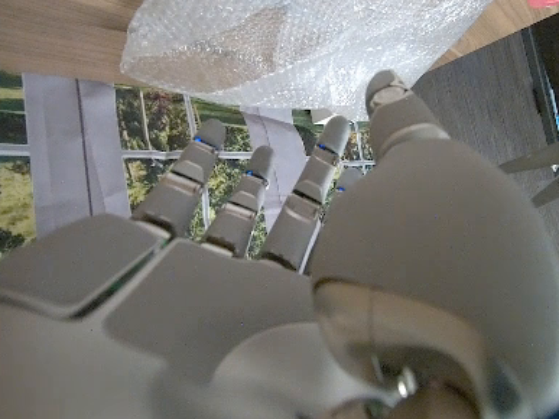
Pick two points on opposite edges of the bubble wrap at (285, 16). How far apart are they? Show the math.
True size ≈ 40.6 cm
Opposite edges: (135, 16), (477, 16)
Size in pixels = 477 − 135 = 342 px
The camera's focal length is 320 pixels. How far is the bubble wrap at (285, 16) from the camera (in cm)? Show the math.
Distance from the camera = focal length × true size / size in pixels = 320 × 40.6 / 342 = 38.0 cm
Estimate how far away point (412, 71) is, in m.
0.529
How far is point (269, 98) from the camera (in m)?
0.438
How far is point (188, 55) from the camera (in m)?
0.396
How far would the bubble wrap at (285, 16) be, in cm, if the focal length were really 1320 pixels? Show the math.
Distance from the camera = focal length × true size / size in pixels = 1320 × 40.6 / 342 = 156.7 cm
